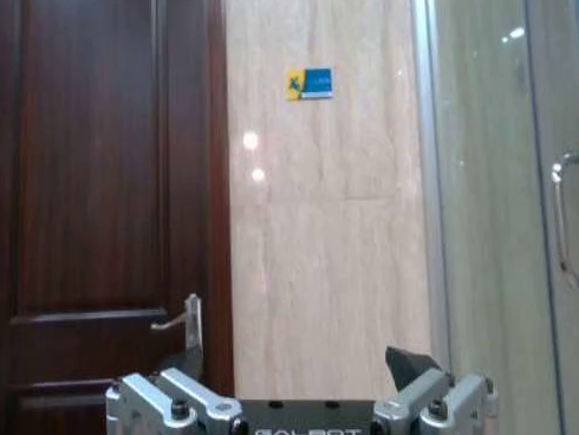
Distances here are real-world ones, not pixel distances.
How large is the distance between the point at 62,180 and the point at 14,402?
1.511 ft

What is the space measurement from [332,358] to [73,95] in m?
0.894

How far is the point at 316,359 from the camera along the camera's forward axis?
940 mm

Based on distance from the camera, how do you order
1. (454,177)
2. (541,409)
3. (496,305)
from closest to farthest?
(541,409), (496,305), (454,177)

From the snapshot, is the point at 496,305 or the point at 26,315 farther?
the point at 26,315

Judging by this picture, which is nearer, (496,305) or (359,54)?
(496,305)

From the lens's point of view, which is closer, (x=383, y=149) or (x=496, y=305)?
(x=496, y=305)

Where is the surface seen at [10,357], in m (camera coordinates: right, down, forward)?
(-0.748, 0.282, 1.001)

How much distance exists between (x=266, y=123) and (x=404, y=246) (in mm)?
423

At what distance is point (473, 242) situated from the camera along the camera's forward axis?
2.966 ft

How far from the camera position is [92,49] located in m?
1.098

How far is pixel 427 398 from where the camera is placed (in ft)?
0.479

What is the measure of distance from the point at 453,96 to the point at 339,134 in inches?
11.09

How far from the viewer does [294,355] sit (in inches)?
36.98

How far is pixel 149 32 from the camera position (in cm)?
111.4

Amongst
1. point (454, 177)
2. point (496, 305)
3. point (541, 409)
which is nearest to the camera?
point (541, 409)

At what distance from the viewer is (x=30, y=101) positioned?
1070mm

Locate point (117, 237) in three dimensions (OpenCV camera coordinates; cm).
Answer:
(-47.2, 4.0, 104.7)

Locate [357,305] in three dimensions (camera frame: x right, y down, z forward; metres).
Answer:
(0.169, 0.164, 0.962)

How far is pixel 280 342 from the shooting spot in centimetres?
94.2

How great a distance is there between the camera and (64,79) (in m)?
1.083

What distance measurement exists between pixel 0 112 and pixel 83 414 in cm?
67.0

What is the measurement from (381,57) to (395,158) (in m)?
0.209
